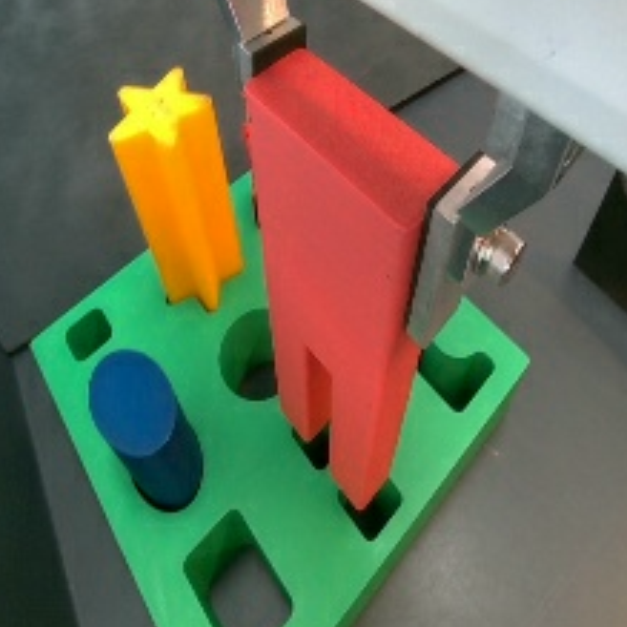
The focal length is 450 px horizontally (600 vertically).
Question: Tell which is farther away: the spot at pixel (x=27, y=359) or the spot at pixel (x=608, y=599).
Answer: spot at pixel (x=27, y=359)

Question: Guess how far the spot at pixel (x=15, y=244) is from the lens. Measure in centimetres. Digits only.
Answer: 34.9

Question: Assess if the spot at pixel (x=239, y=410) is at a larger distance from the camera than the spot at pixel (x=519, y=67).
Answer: Yes.

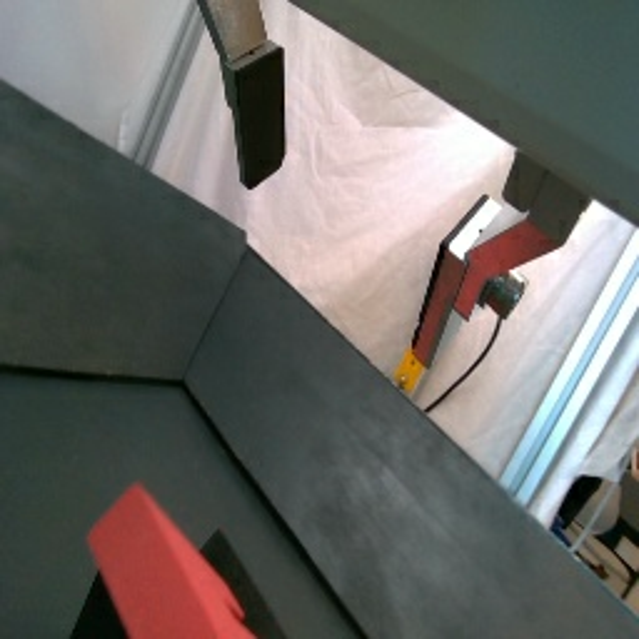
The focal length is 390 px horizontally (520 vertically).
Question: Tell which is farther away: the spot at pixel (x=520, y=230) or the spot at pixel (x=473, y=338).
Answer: spot at pixel (x=473, y=338)

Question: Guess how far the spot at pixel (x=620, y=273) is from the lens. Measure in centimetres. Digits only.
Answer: 49.8

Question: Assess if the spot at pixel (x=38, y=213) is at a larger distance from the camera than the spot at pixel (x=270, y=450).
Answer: No.

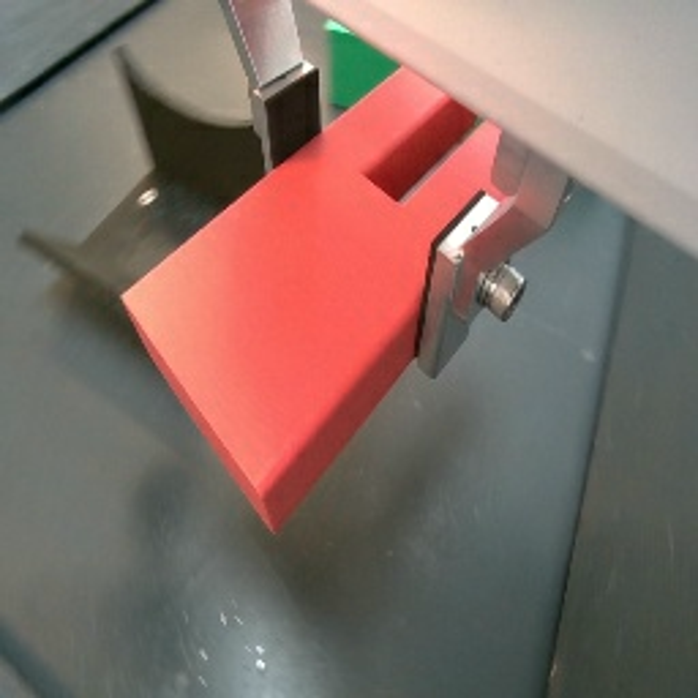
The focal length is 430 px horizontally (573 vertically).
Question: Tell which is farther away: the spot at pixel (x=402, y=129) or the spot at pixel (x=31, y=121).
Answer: spot at pixel (x=31, y=121)

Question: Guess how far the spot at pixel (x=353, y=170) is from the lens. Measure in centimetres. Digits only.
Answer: 15.3

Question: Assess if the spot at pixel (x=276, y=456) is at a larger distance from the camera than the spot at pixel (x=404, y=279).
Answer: No.

